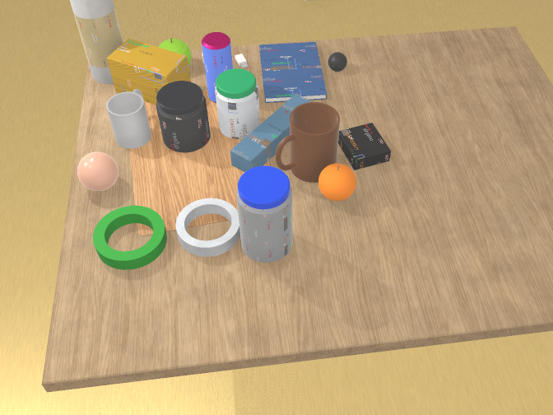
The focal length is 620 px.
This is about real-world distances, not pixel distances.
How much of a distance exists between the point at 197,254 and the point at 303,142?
24.9 centimetres

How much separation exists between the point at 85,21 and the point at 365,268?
0.694 meters

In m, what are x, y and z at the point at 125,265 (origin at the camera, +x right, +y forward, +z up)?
(-0.232, 0.969, -0.089)

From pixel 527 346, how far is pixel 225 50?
4.196ft

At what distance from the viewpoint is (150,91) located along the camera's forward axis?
1.213 m

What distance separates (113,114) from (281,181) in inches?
14.74

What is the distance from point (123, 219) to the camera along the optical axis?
1026 millimetres

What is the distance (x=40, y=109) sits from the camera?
2562 millimetres

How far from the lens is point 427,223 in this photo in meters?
1.026

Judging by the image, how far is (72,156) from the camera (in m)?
2.377

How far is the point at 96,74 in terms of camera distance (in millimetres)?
1271

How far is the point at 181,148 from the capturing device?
1130 millimetres

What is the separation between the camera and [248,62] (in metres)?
1.325

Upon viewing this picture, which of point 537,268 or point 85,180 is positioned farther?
point 85,180

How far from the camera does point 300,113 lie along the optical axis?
1069 millimetres

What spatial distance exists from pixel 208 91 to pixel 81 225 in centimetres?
36.8

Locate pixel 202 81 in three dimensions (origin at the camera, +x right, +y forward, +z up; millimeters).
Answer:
(-152, 1283, 257)

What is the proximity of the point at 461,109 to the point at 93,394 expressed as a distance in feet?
4.106

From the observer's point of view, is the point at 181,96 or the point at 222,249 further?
the point at 181,96

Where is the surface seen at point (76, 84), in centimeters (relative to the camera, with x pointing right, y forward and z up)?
(-84.3, 266.3, 51.8)
